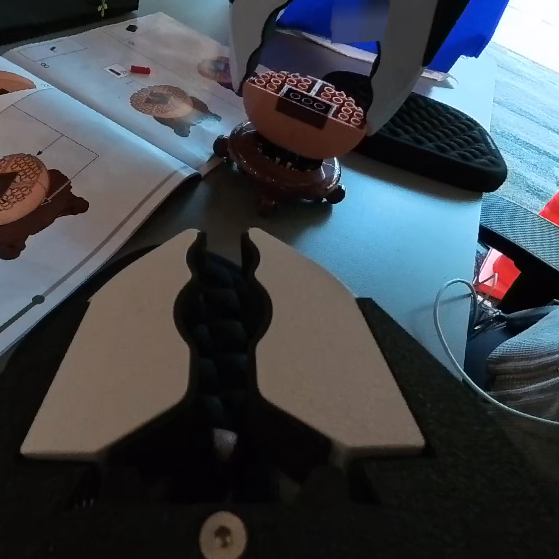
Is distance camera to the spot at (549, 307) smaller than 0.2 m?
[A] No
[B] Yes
A
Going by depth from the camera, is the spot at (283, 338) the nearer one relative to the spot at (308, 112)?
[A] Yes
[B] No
A
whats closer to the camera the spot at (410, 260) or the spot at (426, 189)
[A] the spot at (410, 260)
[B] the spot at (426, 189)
A
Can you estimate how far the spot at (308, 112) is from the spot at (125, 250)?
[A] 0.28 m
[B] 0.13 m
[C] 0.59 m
B
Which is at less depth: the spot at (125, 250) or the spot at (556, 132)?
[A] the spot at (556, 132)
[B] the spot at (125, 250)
B
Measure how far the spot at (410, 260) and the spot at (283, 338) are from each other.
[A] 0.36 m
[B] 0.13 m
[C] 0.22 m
C
